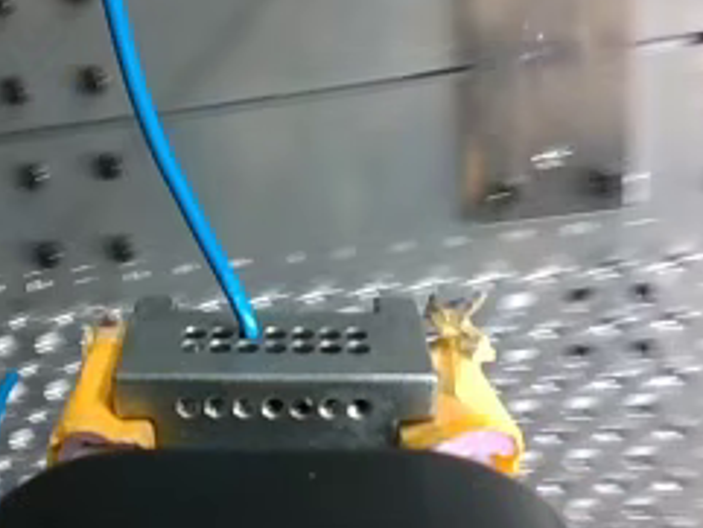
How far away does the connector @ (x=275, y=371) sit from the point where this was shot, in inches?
It's 4.6 in away.
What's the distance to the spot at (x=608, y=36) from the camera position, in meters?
I'd estimate 0.307 m.
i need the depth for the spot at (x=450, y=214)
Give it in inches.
About 12.5 in.
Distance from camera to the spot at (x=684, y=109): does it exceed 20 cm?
Yes.
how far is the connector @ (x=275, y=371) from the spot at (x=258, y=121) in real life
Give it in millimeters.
They're about 213 mm apart.
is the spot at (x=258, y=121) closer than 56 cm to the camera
Yes.
